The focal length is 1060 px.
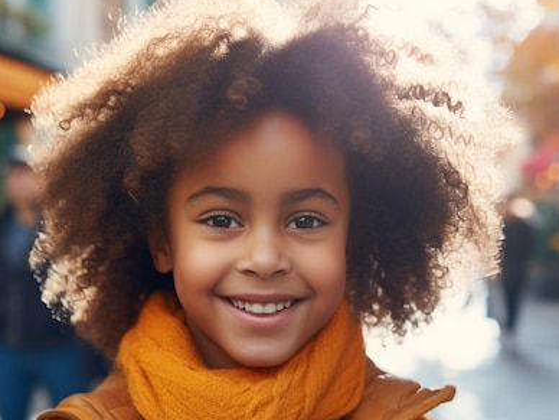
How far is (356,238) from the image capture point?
231 centimetres

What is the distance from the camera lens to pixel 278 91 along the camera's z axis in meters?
1.97

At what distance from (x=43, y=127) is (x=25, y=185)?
118 inches

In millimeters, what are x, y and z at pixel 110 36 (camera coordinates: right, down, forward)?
(-377, -385, 2345)

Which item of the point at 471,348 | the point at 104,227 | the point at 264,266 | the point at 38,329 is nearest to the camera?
the point at 264,266

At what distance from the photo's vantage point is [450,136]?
2.20 m

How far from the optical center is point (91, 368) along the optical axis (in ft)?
16.2

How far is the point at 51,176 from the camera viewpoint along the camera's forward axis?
7.40 ft

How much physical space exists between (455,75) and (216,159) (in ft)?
1.96

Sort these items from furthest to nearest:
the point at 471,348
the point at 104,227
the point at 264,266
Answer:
the point at 471,348 → the point at 104,227 → the point at 264,266

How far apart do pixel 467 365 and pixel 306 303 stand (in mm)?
9294

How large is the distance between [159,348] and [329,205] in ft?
1.38

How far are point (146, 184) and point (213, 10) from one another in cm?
37

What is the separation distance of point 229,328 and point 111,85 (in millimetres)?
549

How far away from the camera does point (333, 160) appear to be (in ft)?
6.59

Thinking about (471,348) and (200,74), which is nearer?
(200,74)

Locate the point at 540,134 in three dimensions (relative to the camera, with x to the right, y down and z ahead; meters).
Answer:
(7.80, -2.24, 31.85)

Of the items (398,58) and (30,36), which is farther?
(30,36)

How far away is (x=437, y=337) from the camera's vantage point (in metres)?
14.0

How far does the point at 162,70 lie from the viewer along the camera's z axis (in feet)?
6.64

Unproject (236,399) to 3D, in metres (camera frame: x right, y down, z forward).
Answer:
(-0.08, 0.34, 1.88)

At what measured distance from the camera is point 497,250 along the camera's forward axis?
2344 millimetres
